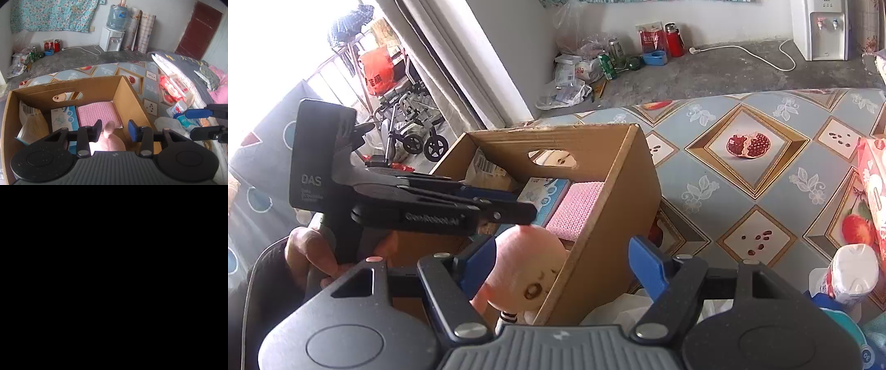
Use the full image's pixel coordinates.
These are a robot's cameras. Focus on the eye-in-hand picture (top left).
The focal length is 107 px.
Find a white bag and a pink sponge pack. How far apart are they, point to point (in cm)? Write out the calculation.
White bag: at (31, 122), depth ~ 16.9 cm
Pink sponge pack: at (98, 112), depth ~ 27.7 cm
Offset across the image ~ 13.3 cm
Depth offset = 27.7 - 16.9 = 10.8 cm
Distance = sqrt(offset across the image**2 + depth offset**2) = sqrt(13.3**2 + 10.8**2) = 17.1 cm
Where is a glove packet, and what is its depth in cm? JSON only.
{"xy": [64, 118], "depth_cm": 24.9}
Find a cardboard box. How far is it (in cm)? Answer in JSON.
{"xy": [128, 98], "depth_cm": 24.7}
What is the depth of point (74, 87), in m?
0.25
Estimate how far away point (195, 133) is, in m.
0.11
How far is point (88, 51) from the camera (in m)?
1.51
